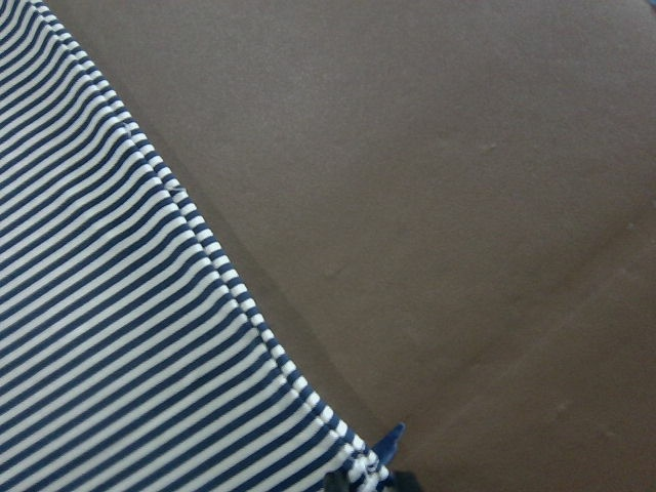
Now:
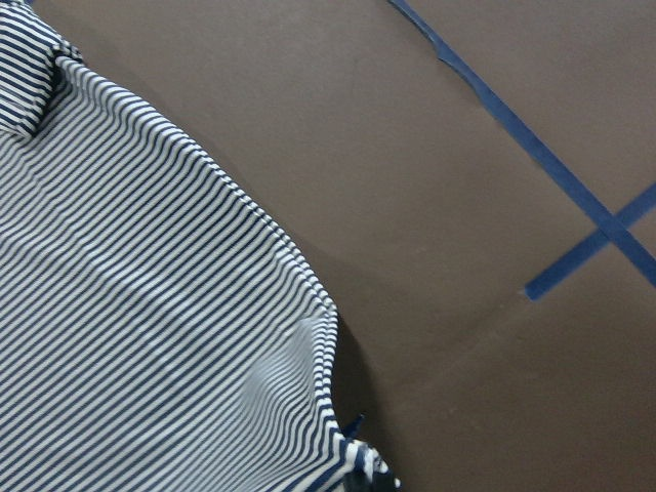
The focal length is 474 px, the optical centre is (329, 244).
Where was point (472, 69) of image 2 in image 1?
out of view
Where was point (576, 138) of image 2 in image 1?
out of view
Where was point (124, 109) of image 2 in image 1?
out of view
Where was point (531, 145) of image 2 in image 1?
out of view
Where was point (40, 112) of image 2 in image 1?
out of view
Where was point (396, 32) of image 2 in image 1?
out of view
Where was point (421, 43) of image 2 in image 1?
out of view
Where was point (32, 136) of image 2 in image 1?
out of view
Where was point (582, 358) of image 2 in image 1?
out of view
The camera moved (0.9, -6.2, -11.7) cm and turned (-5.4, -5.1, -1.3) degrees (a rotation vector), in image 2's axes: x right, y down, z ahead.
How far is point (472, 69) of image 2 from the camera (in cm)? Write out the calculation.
Same point in image 1: out of view, so can't triangulate
Estimated depth ≈ 29.4 cm
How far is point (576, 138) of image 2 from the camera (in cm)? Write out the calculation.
Same point in image 1: out of view, so can't triangulate
Estimated depth ≈ 27.5 cm
